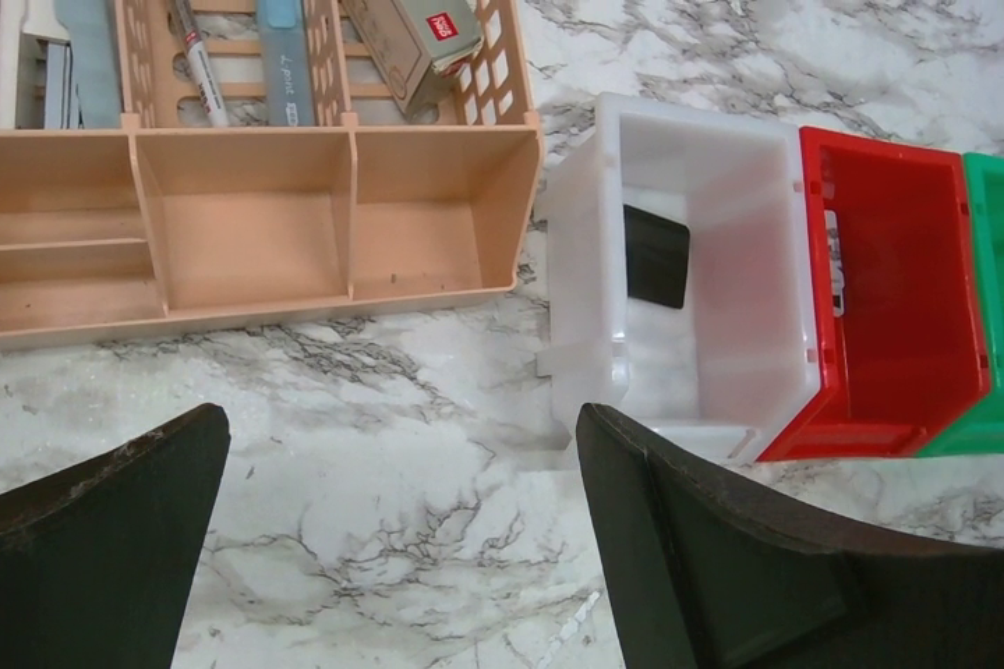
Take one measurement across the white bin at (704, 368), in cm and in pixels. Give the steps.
Actual size ≈ 13.1 cm
Opposite edges: (549, 279), (810, 276)
Apparent size = √((810 − 549)² + (279 − 276)²) = 261 px
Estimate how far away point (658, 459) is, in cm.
10.4
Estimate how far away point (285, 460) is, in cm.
30.0
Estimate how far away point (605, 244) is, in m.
0.278
